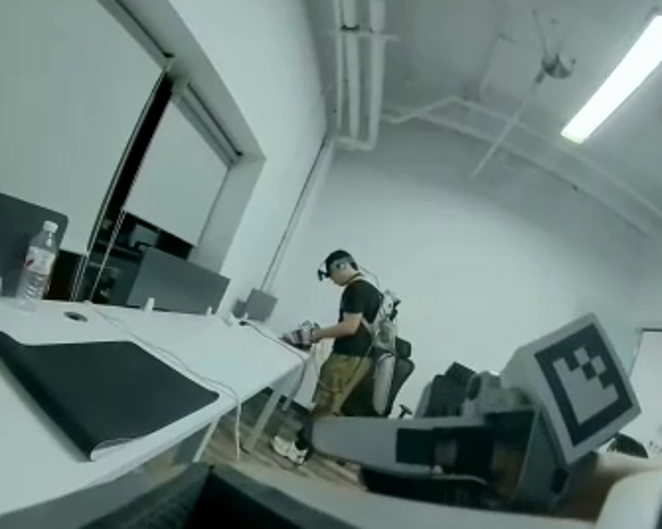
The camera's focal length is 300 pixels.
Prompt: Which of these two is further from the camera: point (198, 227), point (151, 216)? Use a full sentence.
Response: Between point (198, 227) and point (151, 216), the object deeper in the scene is point (198, 227).

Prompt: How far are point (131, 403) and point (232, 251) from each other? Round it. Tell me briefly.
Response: Straight-line distance, point (131, 403) to point (232, 251): 1.5 m.

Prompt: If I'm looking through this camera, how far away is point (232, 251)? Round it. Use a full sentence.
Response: The range from the camera to point (232, 251) is 1.8 m.

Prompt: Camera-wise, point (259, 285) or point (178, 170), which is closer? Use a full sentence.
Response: Point (259, 285) and point (178, 170) differ in depth, and the closer of them is point (178, 170).

